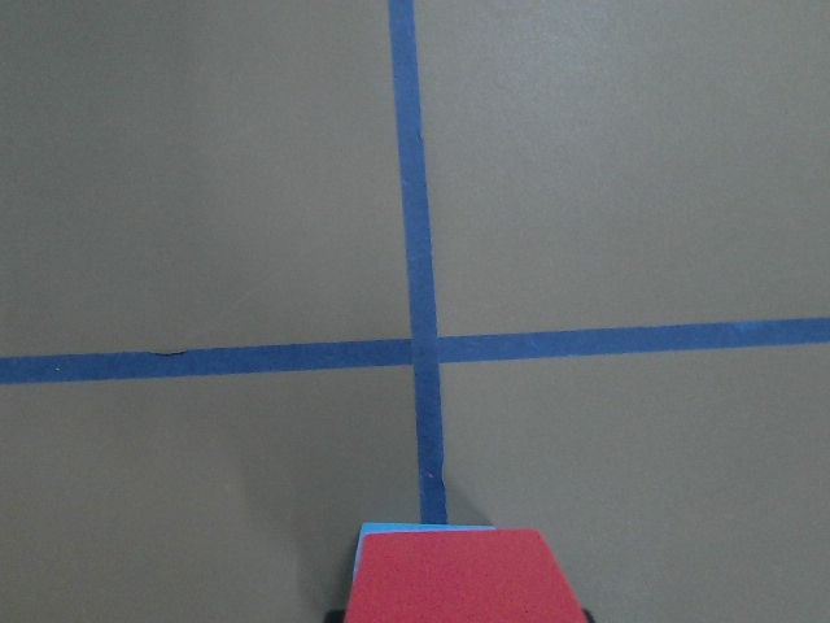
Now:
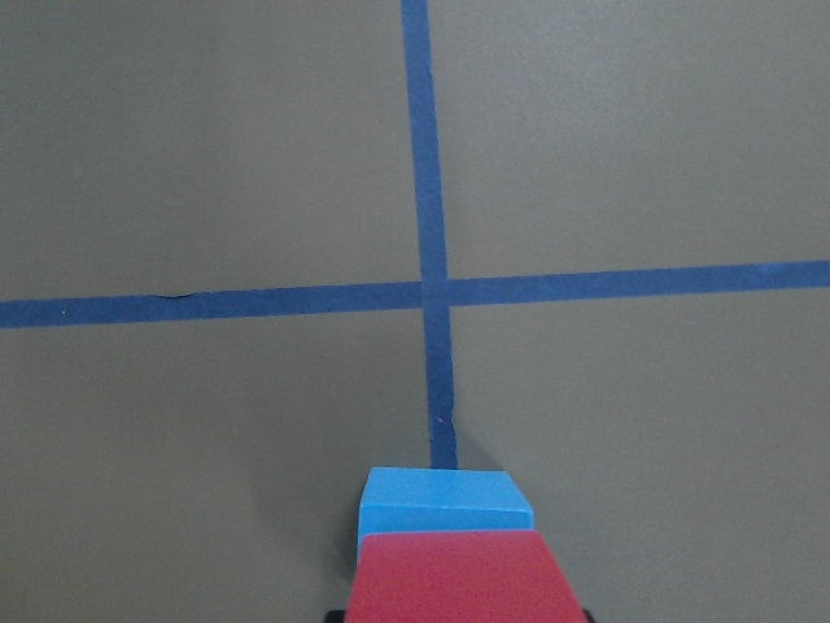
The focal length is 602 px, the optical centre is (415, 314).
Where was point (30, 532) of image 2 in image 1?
[20, 590]
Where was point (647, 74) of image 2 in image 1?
[629, 139]
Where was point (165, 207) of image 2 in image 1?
[159, 264]
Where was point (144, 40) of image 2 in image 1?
[140, 101]
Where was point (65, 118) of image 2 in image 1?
[60, 177]
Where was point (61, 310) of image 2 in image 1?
[54, 367]
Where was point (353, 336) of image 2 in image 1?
[344, 393]
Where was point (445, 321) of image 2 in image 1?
[435, 377]
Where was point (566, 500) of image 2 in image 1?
[552, 553]
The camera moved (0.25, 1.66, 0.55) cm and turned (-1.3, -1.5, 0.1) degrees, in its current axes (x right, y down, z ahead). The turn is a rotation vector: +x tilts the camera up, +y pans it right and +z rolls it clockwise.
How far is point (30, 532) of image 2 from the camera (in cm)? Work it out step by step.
Same point in image 1: (20, 590)
Lens distortion: small
Without the rotation = (20, 590) rotated by (1.3, 1.5, -0.1) degrees = (46, 570)
Parallax in y = 570 - 532 = 38 px
Pixels from centre = 570 - 314 = 256 px
Depth = (focal length · move down - pixels from centre · move ahead) / parallax = (602 · 1.66 - 256 · 0.55) / 38 = (999.32 - 140.8) / 38 = 858.52 / 38 = 22.6 cm
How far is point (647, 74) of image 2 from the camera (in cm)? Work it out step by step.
Same point in image 1: (629, 139)
Lens distortion: small
Without the rotation = (629, 139) rotated by (1.3, 1.5, -0.1) degrees = (648, 122)
Parallax in y = 122 - 74 = 48 px
Pixels from centre = 122 - 314 = -192 px
Depth = (focal length · move down - pixels from centre · move ahead) / parallax = (602 · 1.66 - (-192) · 0.55) / 48 = (999.32 - (-105.6)) / 48 = 1104.92 / 48 = 23.0 cm
